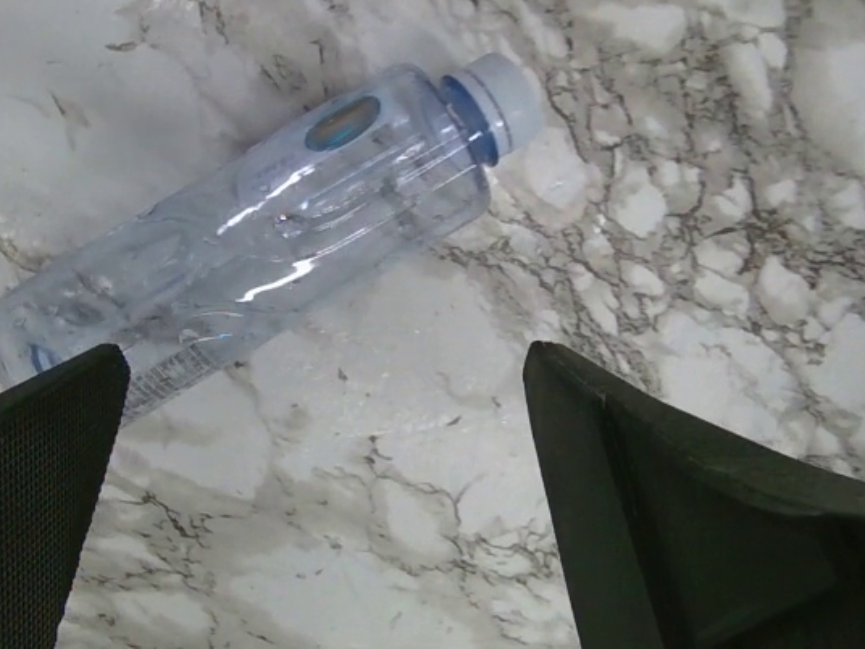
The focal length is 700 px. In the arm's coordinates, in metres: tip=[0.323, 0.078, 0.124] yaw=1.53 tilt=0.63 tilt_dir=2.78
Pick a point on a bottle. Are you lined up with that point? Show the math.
Bottle: pixel (265, 238)
Spot straight below the gripper: (279, 266)
Error right in the picture: about -0.004 m
Error up in the picture: about 0.010 m
Picture right, in the arm's axes = (cos(yaw), sin(yaw)) = (cos(1.53), sin(1.53)) = (0.041, 0.999)
Picture up, in the arm's axes = (-sin(yaw), cos(yaw)) = (-0.999, 0.041)
Move = error right * picture right + error up * picture up = -0.004 * (0.041, 0.999) + 0.010 * (-0.999, 0.041) = (-0.010, -0.004) m
New position = tip + move = (0.323, 0.078) + (-0.010, -0.004) = (0.313, 0.074) m
Length of the move = sqrt((-0.010)^2 + (-0.004)^2) = 0.011 m
Lined up (within 0.02 m)? 0.011 < 0.02, so yes
